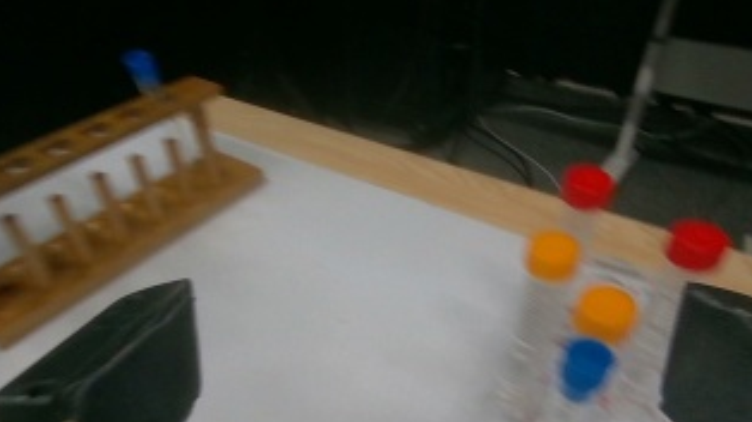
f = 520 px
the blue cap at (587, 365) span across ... 1.4cm
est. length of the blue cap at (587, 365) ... 2.0cm
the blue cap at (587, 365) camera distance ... 16.9cm
